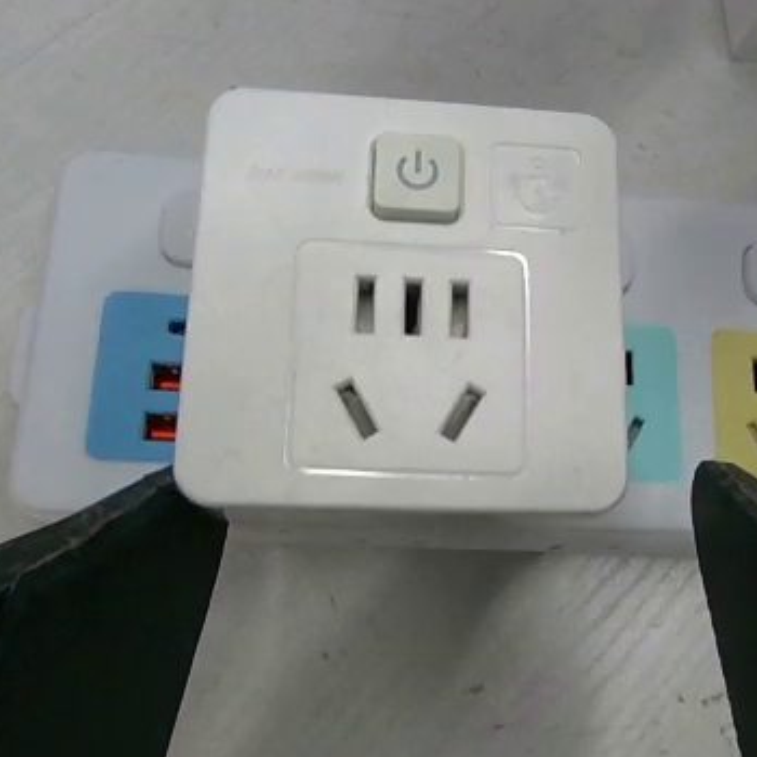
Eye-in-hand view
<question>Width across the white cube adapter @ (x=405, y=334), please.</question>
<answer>57 mm.</answer>
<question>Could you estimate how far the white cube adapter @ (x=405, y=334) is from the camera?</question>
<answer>115 mm.</answer>
